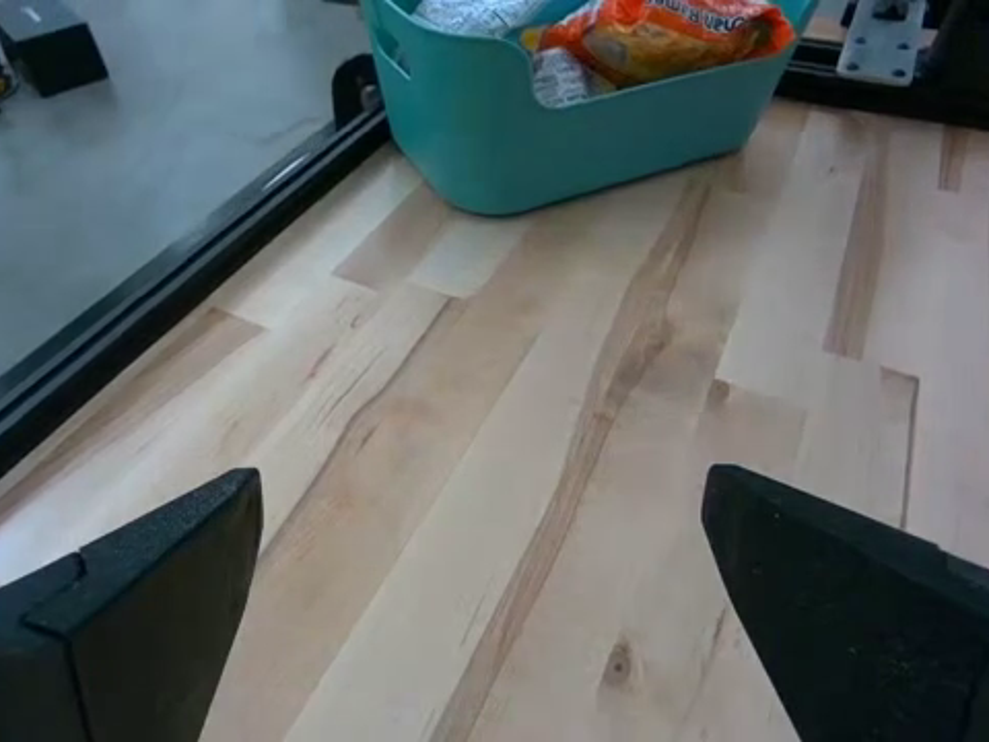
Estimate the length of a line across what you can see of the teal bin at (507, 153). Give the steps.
True span ~ 24.7 cm
Edges: (384, 98), (743, 146)
Span in pixels = sqrt((743 - 384)**2 + (146 - 98)**2) = 362 px
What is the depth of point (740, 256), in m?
0.389
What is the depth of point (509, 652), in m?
0.243
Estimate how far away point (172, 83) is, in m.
2.687
